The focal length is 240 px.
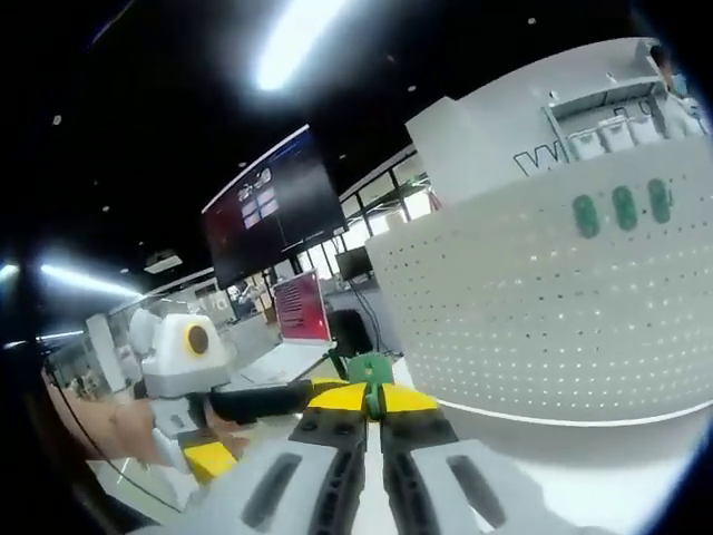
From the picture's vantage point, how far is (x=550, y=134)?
1571mm

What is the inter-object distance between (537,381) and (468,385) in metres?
0.134

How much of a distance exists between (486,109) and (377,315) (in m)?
2.716

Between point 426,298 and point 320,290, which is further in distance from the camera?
point 320,290

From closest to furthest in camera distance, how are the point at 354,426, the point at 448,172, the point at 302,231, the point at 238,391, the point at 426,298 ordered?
the point at 354,426
the point at 238,391
the point at 426,298
the point at 302,231
the point at 448,172

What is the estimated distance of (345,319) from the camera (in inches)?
103.69

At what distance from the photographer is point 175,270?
4.528 meters

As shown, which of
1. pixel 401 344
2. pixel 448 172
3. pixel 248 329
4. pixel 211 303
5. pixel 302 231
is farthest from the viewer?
pixel 211 303

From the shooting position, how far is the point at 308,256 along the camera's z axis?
6.213 metres

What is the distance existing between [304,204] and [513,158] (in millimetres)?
2471

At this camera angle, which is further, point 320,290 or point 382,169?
point 382,169

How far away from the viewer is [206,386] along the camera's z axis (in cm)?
14.2

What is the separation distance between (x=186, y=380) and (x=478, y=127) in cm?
301.2

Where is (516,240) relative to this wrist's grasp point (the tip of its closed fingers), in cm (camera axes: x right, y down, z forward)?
(16.0, -9.5, 11.0)

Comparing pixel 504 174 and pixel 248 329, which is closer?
pixel 504 174

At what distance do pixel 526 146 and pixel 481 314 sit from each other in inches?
102.03

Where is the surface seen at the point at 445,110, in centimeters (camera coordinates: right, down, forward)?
(91.3, -199.5, 227.5)

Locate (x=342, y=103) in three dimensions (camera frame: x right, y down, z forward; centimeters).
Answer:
(-29.9, -184.4, 204.6)

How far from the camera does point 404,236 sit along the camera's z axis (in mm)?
370

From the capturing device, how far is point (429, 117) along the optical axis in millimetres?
2441

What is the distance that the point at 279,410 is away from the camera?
0.542 feet

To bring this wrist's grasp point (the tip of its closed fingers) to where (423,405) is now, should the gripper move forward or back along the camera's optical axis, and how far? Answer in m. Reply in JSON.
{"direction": "back", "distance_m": 0.047}

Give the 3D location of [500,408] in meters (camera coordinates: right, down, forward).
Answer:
(0.228, 0.235, 0.317)

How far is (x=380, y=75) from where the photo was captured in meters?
1.707

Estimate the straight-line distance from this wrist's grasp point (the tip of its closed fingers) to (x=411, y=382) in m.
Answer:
0.489

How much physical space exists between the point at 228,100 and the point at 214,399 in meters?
2.324

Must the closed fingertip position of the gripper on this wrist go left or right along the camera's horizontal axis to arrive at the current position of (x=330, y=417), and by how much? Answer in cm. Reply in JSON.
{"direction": "left", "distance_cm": 2.5}
